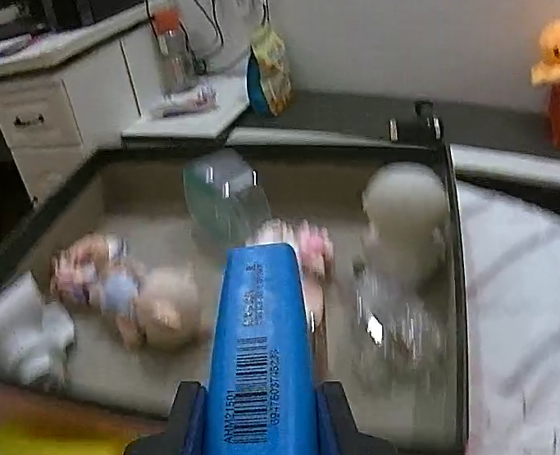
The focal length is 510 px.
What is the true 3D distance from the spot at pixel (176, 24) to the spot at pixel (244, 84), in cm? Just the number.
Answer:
27.2
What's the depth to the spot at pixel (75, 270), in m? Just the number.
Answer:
0.316
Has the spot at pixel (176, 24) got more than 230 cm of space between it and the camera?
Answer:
no
